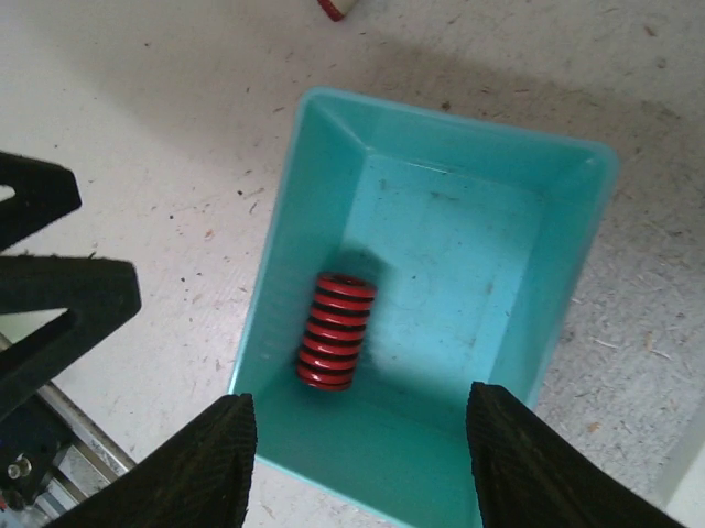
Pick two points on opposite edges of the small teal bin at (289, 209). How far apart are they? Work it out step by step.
True size ≈ 10.7 cm
Opposite edges: (257, 275), (554, 348)
Size in pixels = √((554 − 257)² + (348 − 275)²) = 306 px
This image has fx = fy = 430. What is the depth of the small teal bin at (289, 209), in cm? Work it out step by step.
Distance = focal length × true size ÷ size in pixels = 430 × 10.7 ÷ 306 = 15.0 cm
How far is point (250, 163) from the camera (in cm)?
23.5
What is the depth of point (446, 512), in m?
0.159
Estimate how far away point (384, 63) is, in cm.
21.4
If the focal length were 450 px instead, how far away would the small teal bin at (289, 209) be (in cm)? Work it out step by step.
Distance = focal length × true size ÷ size in pixels = 450 × 10.7 ÷ 306 = 15.7 cm
